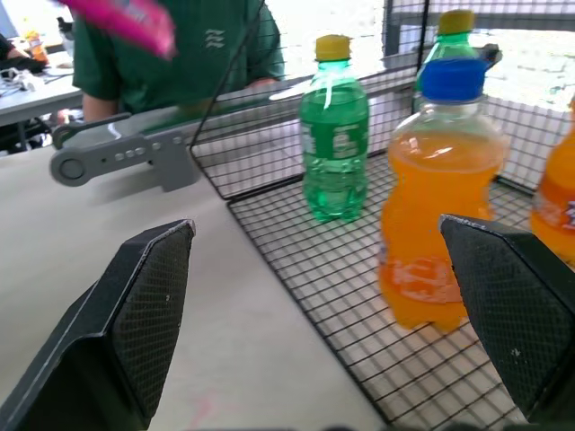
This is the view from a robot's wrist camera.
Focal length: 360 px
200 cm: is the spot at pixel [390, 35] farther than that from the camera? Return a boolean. false
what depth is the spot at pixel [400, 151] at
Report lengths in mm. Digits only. 184
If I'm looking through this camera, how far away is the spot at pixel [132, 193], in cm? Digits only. 42.5
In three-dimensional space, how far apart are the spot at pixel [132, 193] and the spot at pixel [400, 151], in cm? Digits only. 34.1
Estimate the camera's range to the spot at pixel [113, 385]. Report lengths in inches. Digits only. 2.4
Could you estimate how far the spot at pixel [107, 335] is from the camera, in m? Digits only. 0.056
